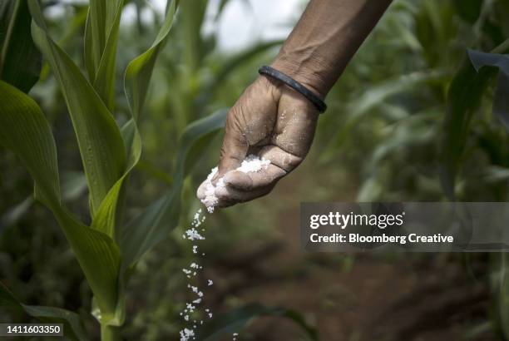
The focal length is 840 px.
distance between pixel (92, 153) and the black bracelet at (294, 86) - 19.0 cm.
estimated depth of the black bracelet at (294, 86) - 72.0 cm.
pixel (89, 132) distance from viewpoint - 74.1 cm.
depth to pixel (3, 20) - 76.7 cm.
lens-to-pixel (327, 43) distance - 71.9 cm.
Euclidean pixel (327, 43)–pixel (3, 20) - 29.7 cm.
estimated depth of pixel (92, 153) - 75.0 cm.
